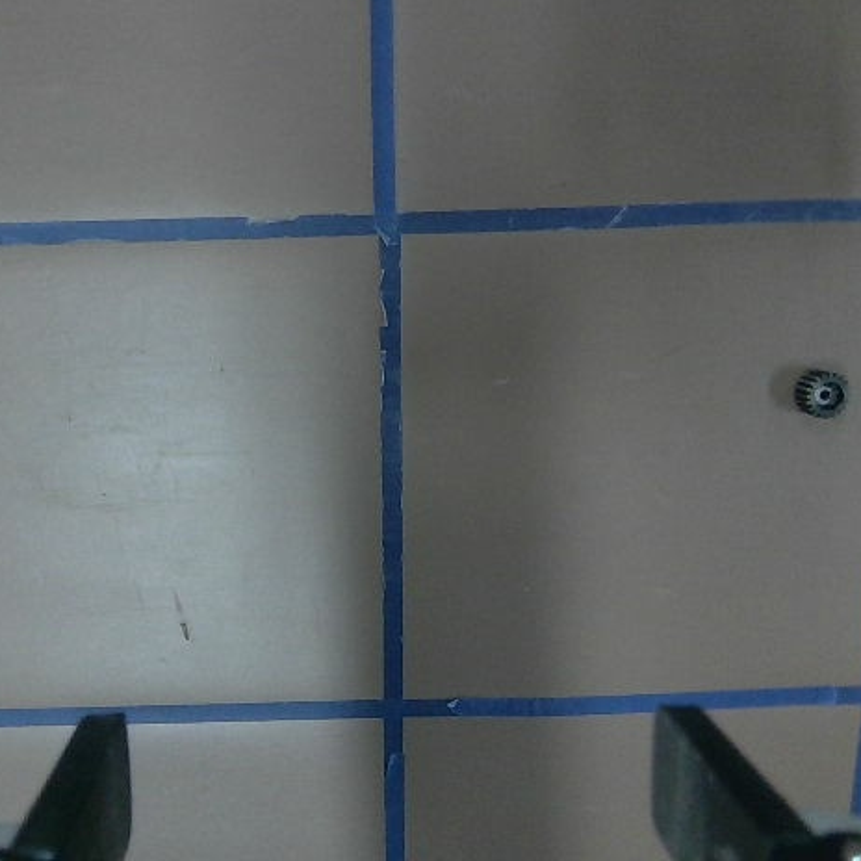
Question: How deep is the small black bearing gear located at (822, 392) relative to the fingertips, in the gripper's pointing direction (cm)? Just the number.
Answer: 24.9

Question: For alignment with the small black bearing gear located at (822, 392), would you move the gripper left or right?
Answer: right

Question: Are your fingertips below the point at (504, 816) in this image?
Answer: no

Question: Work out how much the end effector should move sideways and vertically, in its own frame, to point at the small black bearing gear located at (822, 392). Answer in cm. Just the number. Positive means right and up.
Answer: (22.1, 4.2)

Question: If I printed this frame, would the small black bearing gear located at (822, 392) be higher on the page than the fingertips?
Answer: yes

